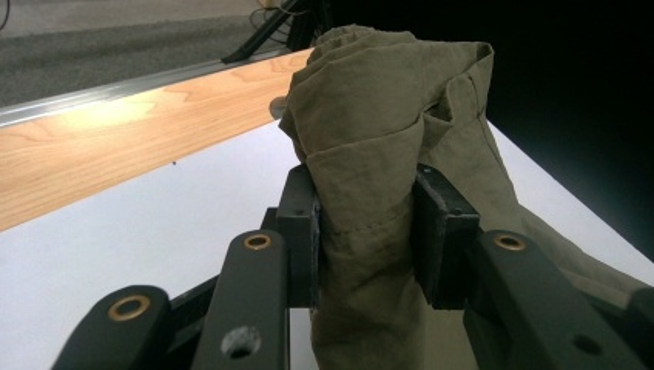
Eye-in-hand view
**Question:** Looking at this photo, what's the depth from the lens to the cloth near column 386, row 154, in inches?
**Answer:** The depth is 3.1 inches.

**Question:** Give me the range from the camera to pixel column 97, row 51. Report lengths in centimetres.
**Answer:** It's 121.7 centimetres away.

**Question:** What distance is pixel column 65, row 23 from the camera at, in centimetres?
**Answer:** 123.7 centimetres.

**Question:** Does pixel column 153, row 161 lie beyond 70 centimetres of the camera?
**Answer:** no

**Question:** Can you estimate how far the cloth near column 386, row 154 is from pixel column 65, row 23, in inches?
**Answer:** My estimate is 64.3 inches.

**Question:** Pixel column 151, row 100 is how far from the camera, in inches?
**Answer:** Close to 13.0 inches.

